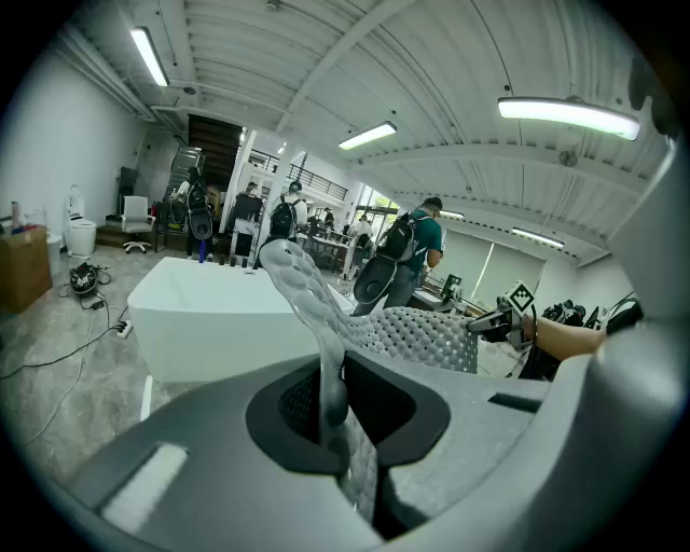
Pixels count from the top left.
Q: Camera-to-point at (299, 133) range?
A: 2.59 m
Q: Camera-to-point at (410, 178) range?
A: 3.32 m
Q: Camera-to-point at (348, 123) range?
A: 2.02 m
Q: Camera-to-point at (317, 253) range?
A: 4.08 m
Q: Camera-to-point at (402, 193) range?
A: 4.47 m
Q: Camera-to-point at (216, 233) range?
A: 2.71 m
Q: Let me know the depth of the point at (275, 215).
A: 1.93 m
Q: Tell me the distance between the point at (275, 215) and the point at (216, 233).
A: 1.84 m
